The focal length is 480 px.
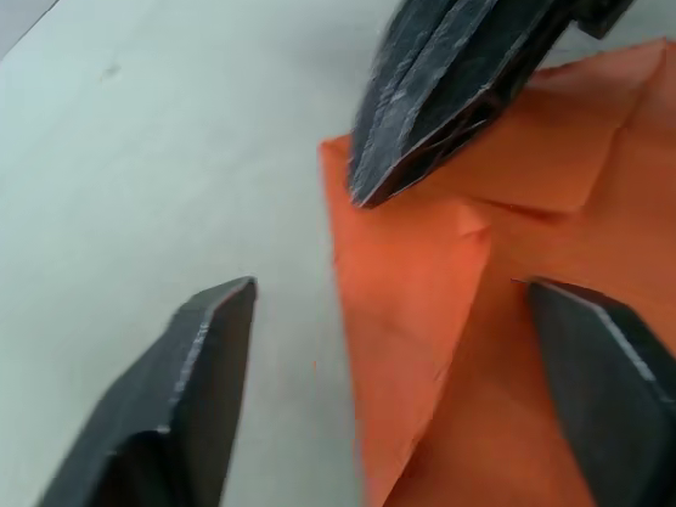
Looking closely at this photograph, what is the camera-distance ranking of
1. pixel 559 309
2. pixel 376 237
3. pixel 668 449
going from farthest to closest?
pixel 376 237 → pixel 559 309 → pixel 668 449

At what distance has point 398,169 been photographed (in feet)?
0.359

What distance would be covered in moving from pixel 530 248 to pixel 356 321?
41 mm

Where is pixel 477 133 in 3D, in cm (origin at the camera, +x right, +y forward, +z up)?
(3.2, 11.0, 2.8)

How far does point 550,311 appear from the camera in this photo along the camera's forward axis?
8.6 centimetres

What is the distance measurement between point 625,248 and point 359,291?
60 mm

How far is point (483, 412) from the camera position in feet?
0.289

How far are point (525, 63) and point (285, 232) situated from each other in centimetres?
7.0

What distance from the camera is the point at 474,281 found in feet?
0.321

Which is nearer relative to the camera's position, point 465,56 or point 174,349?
point 174,349

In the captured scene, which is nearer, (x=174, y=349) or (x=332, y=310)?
(x=174, y=349)

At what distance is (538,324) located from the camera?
9.2 cm

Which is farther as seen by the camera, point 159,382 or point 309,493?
point 309,493

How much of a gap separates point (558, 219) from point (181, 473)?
0.307 ft

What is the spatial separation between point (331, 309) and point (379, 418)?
0.030m

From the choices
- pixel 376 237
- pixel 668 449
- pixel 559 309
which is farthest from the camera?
pixel 376 237

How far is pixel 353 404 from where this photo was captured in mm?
100

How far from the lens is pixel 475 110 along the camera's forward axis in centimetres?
10.4

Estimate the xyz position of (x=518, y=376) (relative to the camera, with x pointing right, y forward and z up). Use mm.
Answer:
(35, 91, -24)

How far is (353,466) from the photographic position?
3.84 inches

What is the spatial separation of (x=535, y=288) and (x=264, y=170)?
8.3 cm

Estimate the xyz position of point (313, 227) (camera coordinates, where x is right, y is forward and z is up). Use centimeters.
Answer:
(-0.7, 12.8, 0.7)

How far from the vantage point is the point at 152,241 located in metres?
0.137
